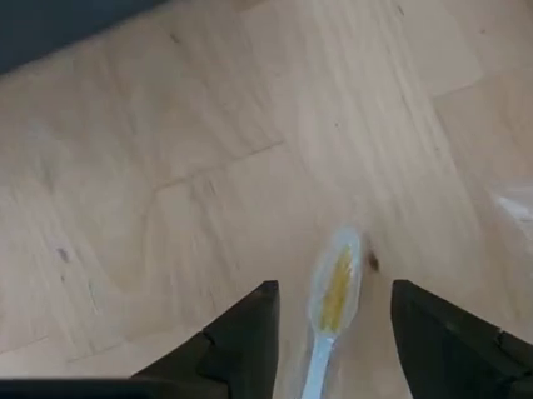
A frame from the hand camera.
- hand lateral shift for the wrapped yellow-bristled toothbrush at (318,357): left by 0.3 centimetres
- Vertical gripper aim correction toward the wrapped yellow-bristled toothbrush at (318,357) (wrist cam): down
